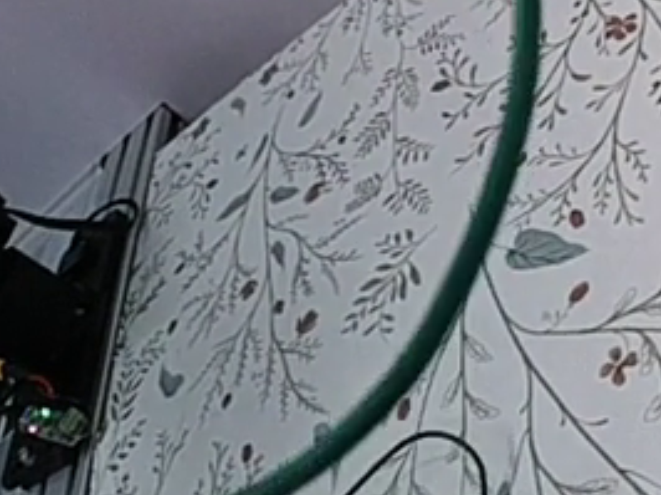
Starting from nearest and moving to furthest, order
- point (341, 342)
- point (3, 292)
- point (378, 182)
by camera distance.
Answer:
point (341, 342), point (378, 182), point (3, 292)

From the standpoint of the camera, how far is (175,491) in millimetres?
346

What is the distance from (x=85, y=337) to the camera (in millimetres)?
480

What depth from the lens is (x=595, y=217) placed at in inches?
10.85

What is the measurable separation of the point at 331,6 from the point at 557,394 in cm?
41.8

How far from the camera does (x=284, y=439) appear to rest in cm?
31.9

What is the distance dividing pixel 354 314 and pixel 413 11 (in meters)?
0.198

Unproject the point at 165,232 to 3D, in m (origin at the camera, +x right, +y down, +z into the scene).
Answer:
(-0.099, -0.010, 0.506)

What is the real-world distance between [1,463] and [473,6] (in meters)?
0.380

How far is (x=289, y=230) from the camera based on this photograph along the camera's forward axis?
40.6 centimetres

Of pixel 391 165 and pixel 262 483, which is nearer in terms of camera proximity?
pixel 262 483

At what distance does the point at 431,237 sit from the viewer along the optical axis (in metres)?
0.330

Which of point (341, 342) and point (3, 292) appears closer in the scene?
point (341, 342)

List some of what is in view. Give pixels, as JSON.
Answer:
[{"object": "dark green cable", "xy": [438, 312]}]

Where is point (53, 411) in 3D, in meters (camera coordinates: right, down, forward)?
(-0.149, 0.087, 0.433)

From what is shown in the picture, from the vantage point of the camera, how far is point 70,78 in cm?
63.9

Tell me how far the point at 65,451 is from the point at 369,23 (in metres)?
0.293

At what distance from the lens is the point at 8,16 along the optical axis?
599 mm
